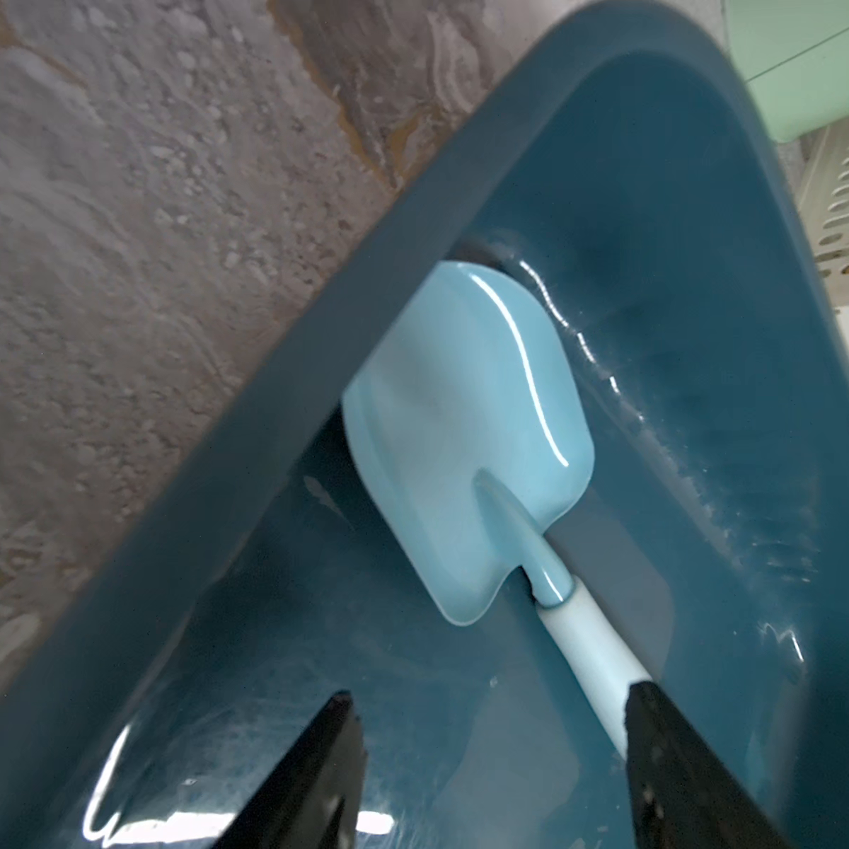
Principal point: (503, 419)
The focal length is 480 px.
Give the vector from the gripper fingertips to the shovel in mm, in the camera frame with x right, y up, z backward.

(-8, 49, -46)

